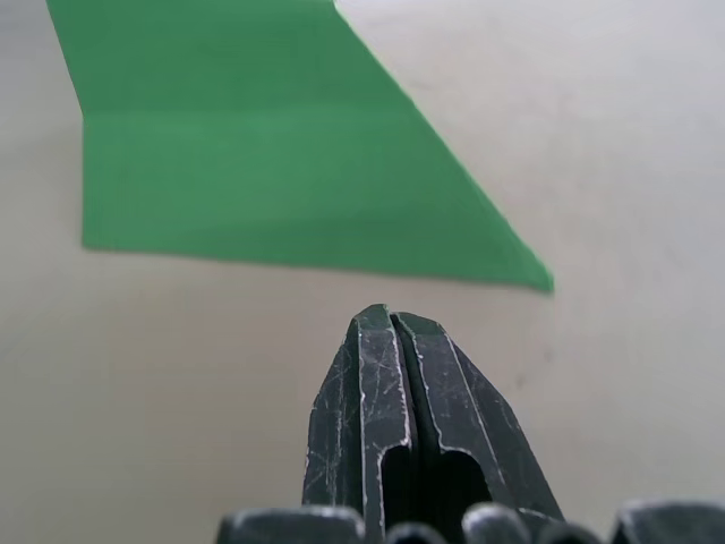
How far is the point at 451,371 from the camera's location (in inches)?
2.71

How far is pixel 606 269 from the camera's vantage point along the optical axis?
0.442 feet

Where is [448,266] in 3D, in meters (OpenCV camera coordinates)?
(0.026, 0.000, 0.137)

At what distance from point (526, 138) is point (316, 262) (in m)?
0.089

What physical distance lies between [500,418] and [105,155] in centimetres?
15.2

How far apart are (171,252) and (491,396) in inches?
4.27

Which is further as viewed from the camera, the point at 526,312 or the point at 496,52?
the point at 496,52

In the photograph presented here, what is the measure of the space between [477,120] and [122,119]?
0.128m

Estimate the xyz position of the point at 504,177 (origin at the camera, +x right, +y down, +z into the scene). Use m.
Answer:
(0.049, -0.031, 0.151)

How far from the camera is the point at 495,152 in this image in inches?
6.16

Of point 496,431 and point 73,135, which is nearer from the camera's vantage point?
point 496,431

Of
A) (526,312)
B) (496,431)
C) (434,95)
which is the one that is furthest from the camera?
(434,95)

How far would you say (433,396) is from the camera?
6.4 cm

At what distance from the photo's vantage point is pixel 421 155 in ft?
0.502

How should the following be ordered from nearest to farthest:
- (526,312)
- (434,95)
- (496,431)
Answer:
(496,431) → (526,312) → (434,95)

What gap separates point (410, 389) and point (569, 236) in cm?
9.8

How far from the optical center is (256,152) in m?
0.152

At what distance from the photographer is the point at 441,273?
5.36 inches

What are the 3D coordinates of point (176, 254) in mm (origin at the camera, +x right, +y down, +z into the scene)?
(-58, -4, 137)

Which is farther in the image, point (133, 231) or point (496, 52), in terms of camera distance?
point (496, 52)

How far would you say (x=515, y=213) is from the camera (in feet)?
0.473

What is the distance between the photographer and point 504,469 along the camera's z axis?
2.22 inches
